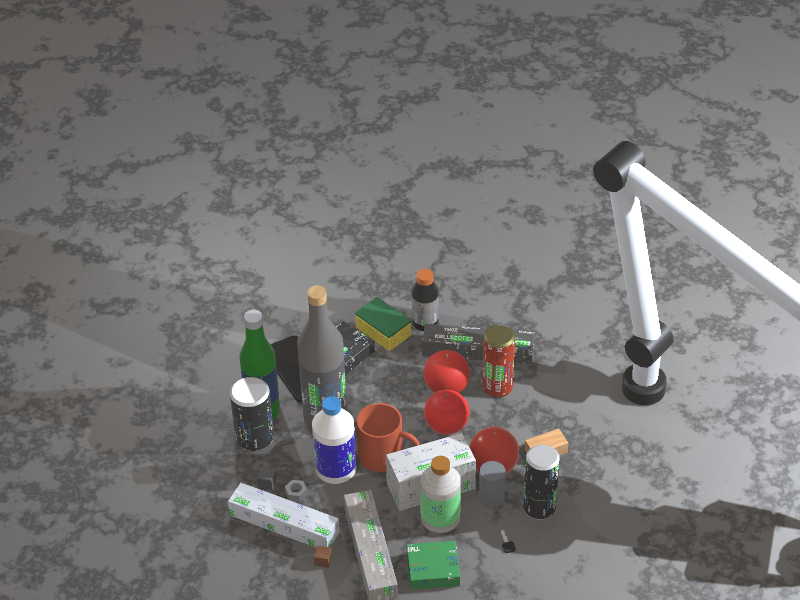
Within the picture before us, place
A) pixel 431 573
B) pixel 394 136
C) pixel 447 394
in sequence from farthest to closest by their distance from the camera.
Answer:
pixel 394 136
pixel 447 394
pixel 431 573

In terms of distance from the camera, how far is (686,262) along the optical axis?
326.0cm

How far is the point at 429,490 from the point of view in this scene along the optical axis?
2755 millimetres

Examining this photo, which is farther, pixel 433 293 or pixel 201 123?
pixel 201 123

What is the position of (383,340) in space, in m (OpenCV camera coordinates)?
(-0.030, 0.072, 3.100)

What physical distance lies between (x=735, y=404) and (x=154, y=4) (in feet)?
5.430

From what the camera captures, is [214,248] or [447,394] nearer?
[447,394]

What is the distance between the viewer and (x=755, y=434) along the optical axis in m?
2.958

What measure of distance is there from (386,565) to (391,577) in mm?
24

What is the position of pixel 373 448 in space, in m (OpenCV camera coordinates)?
(-0.044, 0.246, 2.871)

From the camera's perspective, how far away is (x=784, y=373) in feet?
10.028

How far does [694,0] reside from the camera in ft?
12.647

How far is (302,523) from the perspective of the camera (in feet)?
9.154

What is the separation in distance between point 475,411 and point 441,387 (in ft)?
0.246

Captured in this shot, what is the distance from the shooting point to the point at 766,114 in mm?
3568

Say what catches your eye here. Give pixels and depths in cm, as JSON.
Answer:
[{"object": "bottle", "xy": [440, 496], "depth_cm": 275.3}, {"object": "cylinder", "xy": [492, 484], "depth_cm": 281.1}]

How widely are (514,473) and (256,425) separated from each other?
0.439 meters

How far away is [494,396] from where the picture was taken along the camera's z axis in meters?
3.020
